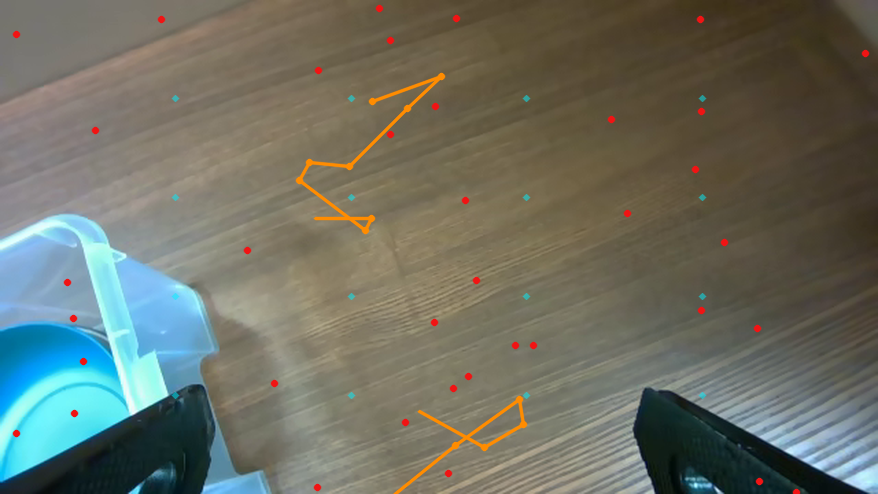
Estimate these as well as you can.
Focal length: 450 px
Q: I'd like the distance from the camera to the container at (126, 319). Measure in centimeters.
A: 25.1 centimetres.
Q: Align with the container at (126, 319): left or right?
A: Left.
